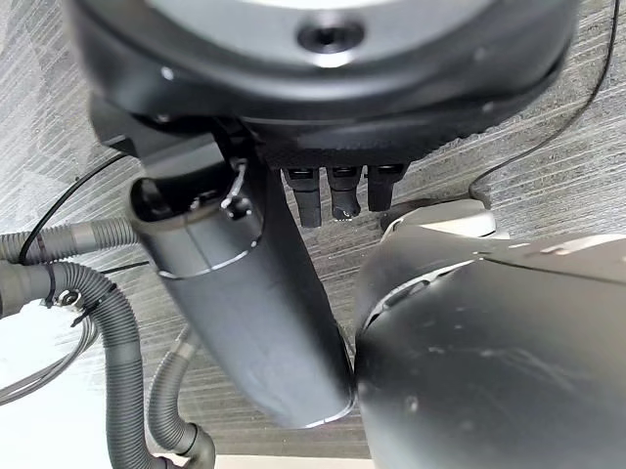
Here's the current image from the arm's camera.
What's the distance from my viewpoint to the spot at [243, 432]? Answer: It's 97.3 cm away.
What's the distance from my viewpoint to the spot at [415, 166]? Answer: It's 59.3 cm away.
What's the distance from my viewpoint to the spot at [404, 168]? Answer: It's 11.0 cm away.
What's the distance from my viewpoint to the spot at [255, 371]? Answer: It's 8.5 cm away.
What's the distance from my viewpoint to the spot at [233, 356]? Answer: It's 8.1 cm away.
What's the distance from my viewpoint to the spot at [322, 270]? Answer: It's 72.8 cm away.
